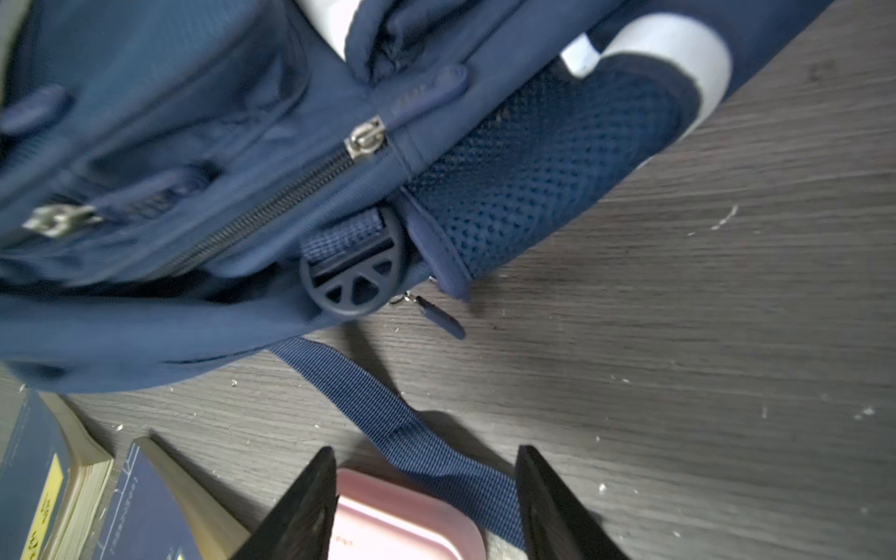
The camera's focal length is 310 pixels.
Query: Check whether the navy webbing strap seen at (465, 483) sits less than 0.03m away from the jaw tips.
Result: no
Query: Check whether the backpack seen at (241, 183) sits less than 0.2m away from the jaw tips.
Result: yes
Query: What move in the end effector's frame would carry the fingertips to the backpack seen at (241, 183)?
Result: left: 0.058m, up: 0.071m, forward: 0.031m
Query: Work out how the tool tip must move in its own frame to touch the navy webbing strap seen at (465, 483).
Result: right: 0.012m, down: 0.053m, forward: 0.027m
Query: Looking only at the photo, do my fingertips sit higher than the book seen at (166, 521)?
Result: yes
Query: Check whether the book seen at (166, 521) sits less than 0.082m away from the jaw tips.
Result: no
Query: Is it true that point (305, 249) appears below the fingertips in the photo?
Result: no
